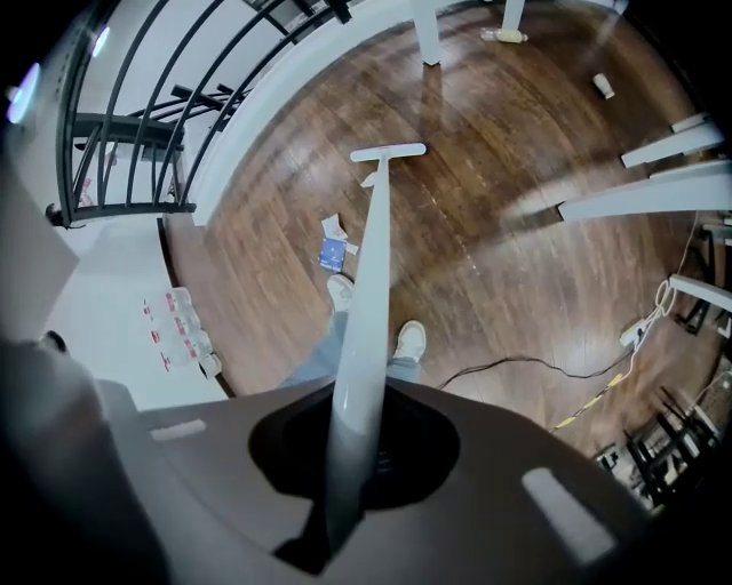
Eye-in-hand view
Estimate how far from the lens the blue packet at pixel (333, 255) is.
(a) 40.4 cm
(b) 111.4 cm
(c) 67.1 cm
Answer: (c) 67.1 cm
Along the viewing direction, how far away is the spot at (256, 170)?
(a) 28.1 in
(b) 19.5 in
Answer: (a) 28.1 in
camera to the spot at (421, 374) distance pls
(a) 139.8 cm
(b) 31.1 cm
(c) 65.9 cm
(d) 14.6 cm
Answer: (c) 65.9 cm
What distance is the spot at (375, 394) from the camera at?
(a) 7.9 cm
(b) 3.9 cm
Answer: (a) 7.9 cm
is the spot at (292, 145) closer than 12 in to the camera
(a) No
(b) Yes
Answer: (a) No
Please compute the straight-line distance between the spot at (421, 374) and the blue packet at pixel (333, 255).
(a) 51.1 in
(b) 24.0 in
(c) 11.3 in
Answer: (b) 24.0 in
